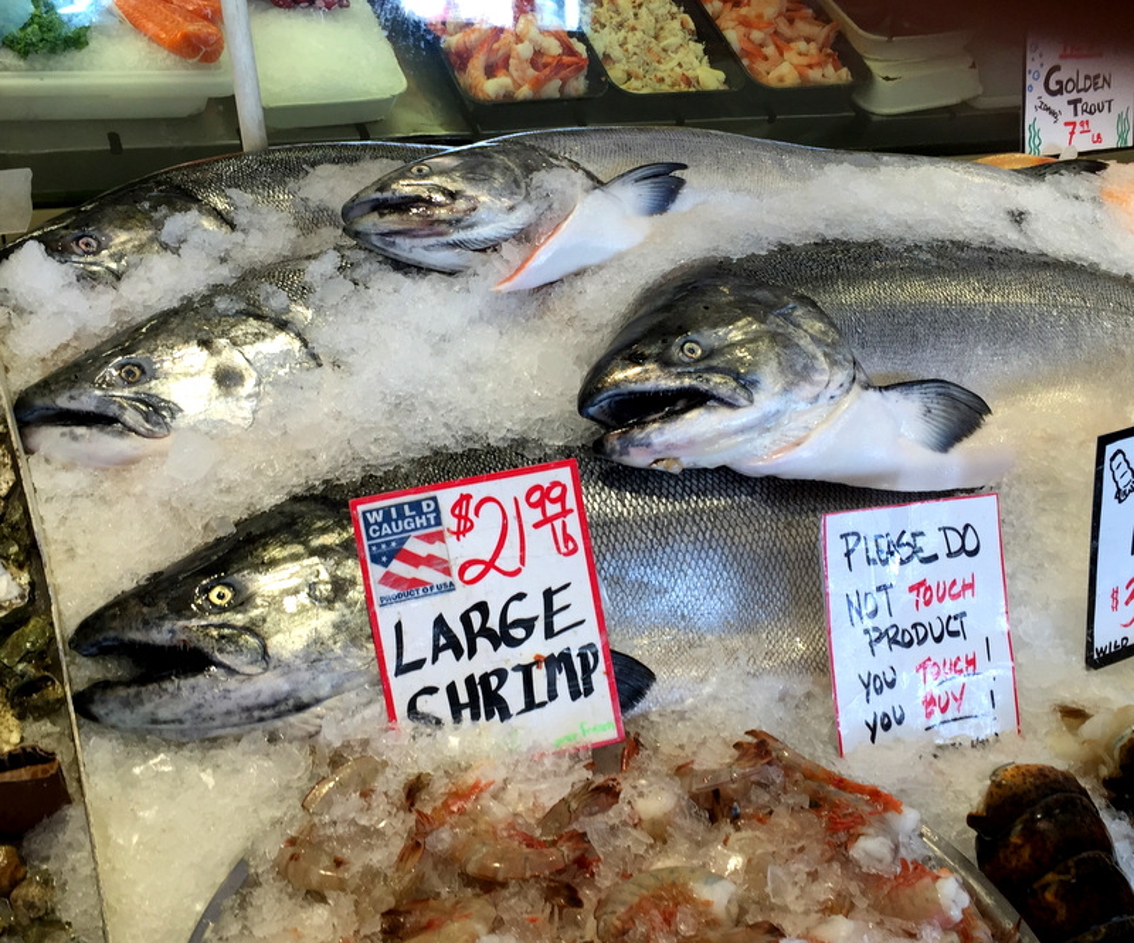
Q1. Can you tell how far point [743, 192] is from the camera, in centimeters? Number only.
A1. 117.3

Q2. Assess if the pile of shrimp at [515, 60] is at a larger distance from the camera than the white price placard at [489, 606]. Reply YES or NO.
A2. YES

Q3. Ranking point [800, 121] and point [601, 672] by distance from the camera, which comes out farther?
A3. point [800, 121]

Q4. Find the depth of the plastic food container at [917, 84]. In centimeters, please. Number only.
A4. 158.7

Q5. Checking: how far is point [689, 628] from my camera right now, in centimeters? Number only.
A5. 97.6

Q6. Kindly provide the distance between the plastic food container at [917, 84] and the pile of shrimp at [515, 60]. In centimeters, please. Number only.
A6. 46.8

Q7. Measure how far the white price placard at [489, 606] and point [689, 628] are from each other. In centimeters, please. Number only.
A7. 15.1

